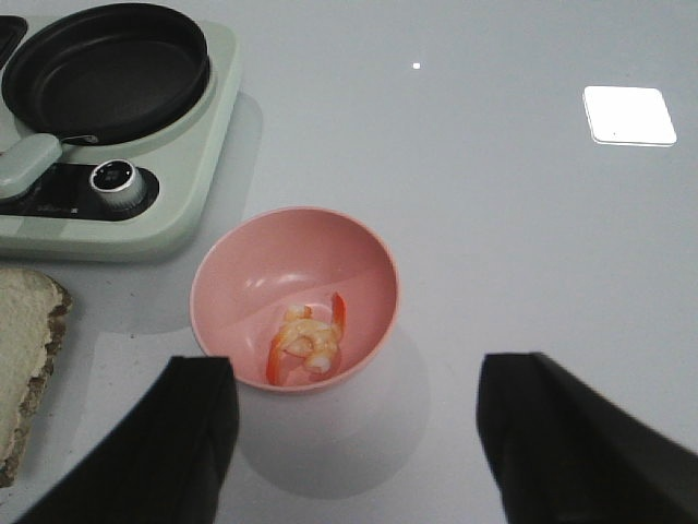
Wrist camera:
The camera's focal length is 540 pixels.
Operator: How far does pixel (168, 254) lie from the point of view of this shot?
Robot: Roughly 43.4 cm
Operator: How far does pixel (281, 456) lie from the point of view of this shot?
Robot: Roughly 34.4 cm
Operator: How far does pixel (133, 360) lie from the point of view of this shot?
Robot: Roughly 38.5 cm
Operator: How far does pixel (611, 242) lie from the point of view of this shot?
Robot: Roughly 43.0 cm
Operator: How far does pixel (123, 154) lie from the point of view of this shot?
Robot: Roughly 41.5 cm
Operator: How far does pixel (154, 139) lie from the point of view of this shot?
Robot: Roughly 42.1 cm
